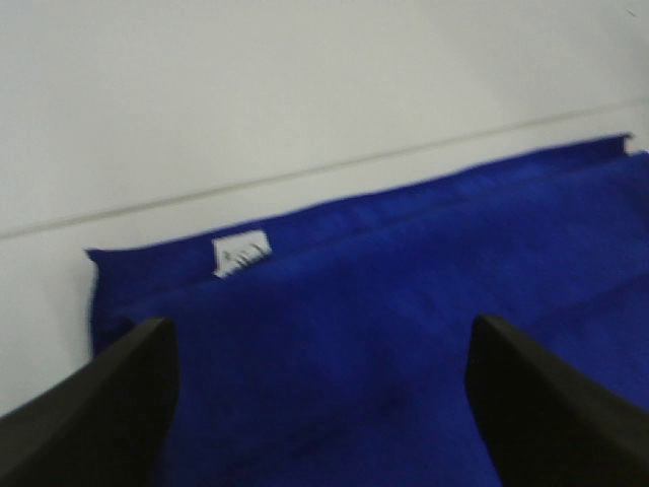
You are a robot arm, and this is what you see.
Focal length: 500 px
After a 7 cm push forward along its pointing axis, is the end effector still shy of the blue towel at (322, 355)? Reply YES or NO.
YES

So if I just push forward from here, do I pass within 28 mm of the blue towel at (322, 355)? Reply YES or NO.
NO

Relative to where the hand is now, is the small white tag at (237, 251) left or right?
left

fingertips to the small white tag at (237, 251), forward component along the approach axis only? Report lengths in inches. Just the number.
4.8

